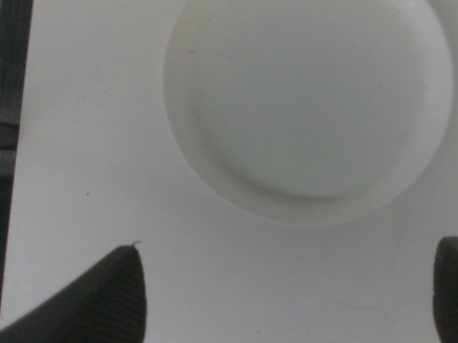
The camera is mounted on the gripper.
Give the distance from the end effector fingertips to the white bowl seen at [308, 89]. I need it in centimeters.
I estimate 20.8 cm.
